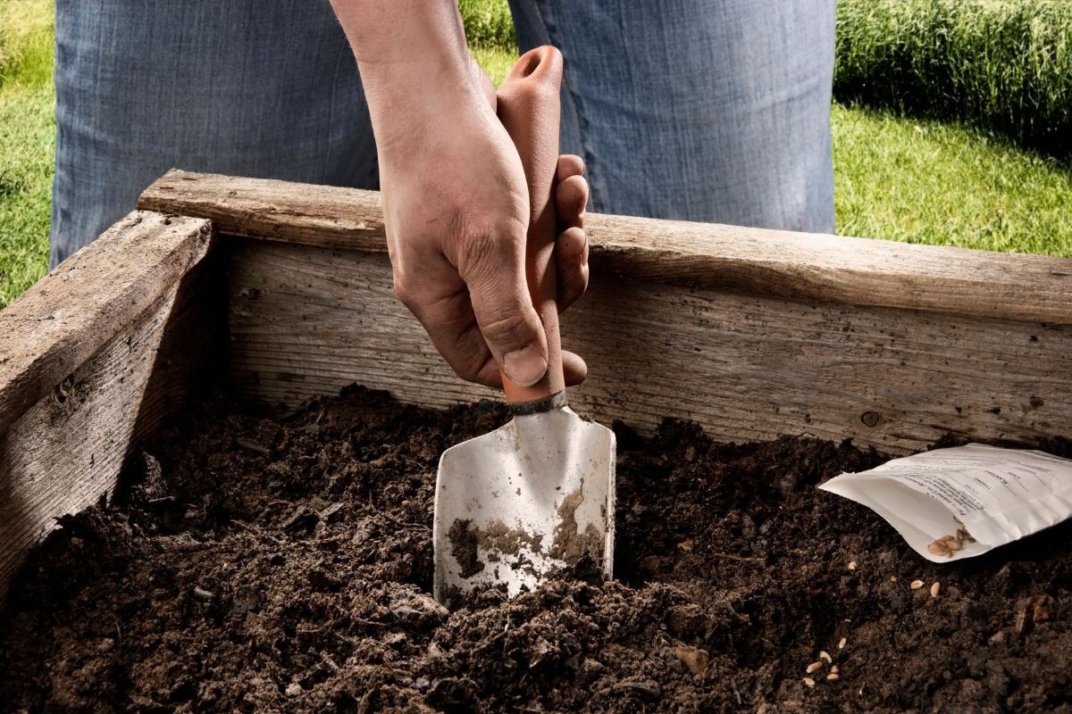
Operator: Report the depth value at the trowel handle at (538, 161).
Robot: 0.761 m or so.
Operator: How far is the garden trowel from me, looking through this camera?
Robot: 0.774 m.
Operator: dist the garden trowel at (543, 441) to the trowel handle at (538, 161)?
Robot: They're about 0.127 m apart.
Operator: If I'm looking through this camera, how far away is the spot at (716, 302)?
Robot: Approximately 0.811 m.
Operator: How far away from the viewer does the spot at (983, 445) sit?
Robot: 0.792 m from the camera.
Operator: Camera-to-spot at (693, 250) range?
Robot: That's 0.797 m.
